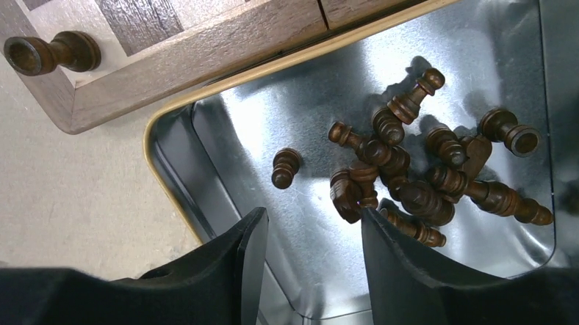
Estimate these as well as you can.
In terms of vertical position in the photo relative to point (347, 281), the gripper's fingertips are further up.
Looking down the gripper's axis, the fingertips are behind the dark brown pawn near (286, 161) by 3.7 cm.
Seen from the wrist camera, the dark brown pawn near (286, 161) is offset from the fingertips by 1.5 cm left.
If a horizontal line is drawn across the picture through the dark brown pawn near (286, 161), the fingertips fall below it.
